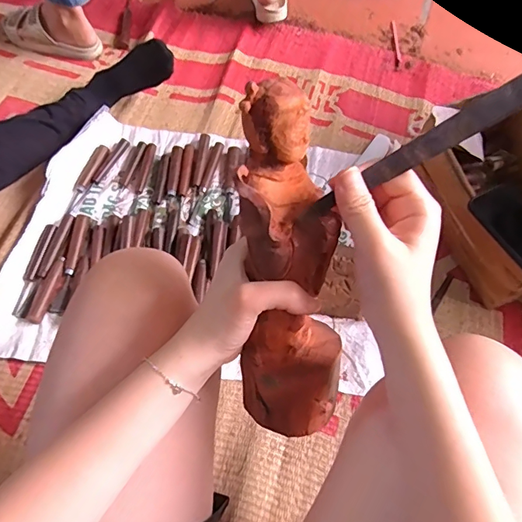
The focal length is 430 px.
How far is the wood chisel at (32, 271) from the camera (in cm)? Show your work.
Endpoints: (50, 223), (18, 318)
Actual size ≈ 16.8 cm
Size in the image = sqrt((50 - 18)^2 + (318 - 223)^2) = 100 px
Depth = focal length * actual size / size in the image = 430 * 16.8 / 100 = 72.2 cm
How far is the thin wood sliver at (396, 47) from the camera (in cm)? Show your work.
Endpoints: (392, 20), (399, 68)
Actual size ≈ 11.5 cm
Size in the image = sqrt((399 - 392)^2 + (68 - 20)^2) = 49 px
Depth = focal length * actual size / size in the image = 430 * 11.5 / 49 = 100.9 cm
